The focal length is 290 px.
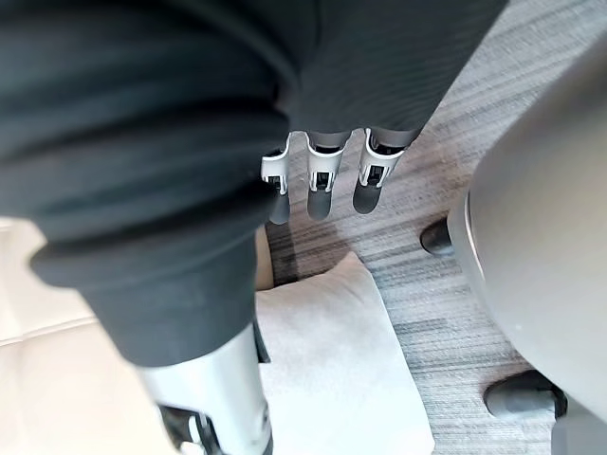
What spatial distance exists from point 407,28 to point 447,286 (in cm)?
53.4

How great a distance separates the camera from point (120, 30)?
0.037m

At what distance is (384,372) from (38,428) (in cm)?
44.1

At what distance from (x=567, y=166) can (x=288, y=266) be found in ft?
1.784

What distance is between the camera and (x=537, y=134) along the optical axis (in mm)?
126

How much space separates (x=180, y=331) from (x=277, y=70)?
0.184 ft

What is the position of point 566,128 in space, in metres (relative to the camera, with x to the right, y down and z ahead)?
(0.109, -0.045, 0.114)

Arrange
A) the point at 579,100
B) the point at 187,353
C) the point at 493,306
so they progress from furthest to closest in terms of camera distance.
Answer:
the point at 493,306 > the point at 579,100 > the point at 187,353

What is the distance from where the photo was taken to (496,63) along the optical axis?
489mm

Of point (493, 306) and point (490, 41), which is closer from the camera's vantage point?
point (493, 306)

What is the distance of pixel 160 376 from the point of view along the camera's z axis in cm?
6.5

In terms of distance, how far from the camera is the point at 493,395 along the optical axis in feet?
1.596

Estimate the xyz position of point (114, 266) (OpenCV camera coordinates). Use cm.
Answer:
(-3.2, 0.5, 5.0)

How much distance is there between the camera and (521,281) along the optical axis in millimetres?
141

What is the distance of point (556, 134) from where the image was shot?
0.118 metres

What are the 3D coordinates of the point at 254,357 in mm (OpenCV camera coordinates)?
(-11, 32, 77)

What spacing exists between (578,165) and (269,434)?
0.148 metres

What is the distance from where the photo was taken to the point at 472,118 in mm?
500

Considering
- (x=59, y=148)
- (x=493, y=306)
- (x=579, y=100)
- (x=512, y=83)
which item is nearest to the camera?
(x=59, y=148)

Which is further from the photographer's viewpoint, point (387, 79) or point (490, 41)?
point (490, 41)

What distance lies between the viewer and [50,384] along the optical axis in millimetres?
316

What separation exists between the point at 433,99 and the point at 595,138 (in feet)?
0.236

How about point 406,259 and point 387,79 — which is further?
point 406,259
